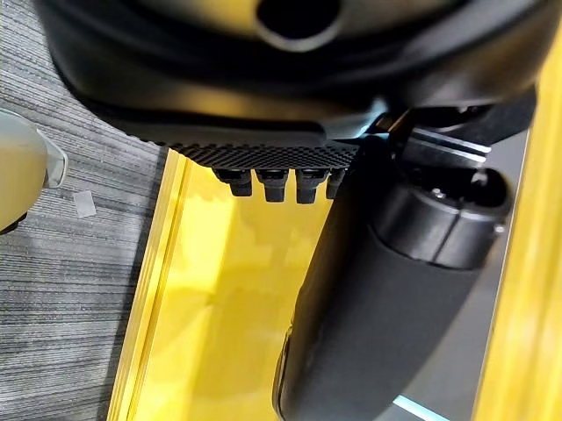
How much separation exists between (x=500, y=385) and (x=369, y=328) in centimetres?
6.3

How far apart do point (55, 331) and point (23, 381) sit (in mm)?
85

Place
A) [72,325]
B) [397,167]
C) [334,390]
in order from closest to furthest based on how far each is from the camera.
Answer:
[397,167], [334,390], [72,325]

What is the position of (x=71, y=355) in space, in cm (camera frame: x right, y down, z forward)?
(-38.2, 23.1, 45.1)

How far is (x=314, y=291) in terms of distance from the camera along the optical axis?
7.1 cm

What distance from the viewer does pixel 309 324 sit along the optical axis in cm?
7.1

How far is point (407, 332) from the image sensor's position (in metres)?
0.062

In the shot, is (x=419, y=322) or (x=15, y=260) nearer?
(x=419, y=322)

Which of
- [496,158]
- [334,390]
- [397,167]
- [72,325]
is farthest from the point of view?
[72,325]

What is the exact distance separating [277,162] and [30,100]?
511 millimetres

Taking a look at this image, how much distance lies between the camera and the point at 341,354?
0.069 meters

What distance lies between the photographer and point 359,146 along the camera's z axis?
65 mm

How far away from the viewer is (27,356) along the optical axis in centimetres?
40.9

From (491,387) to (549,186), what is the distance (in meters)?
0.070

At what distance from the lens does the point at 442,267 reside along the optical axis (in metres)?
0.053

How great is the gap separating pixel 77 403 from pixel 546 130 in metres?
0.700

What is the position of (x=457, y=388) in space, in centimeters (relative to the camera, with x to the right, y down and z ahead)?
(9.0, 9.3, 14.7)

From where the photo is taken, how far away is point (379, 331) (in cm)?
6.2

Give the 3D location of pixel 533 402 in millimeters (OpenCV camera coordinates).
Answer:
(74, 56, 81)

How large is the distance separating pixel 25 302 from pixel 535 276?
592 mm

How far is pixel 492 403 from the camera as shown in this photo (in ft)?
0.289

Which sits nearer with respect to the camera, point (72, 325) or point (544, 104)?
point (544, 104)

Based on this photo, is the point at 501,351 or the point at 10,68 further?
the point at 10,68
